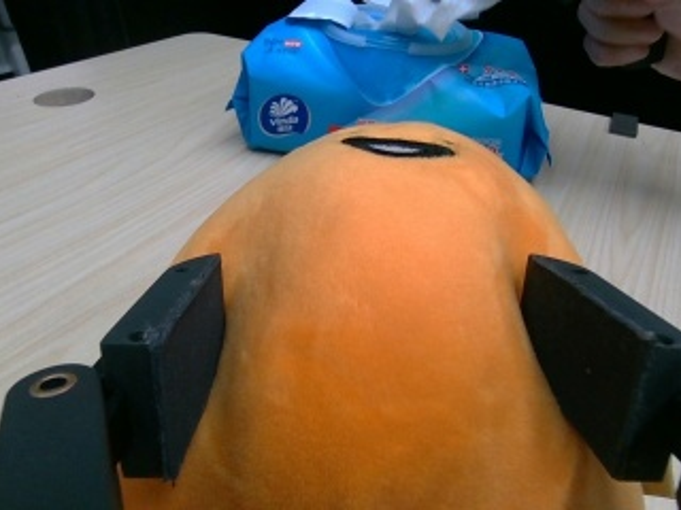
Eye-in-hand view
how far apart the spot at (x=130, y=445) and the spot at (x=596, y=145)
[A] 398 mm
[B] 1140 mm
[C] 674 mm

A

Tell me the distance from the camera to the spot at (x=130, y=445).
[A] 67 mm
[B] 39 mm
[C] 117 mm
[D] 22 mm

A

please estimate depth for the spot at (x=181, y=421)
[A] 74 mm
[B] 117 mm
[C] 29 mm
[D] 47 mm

A

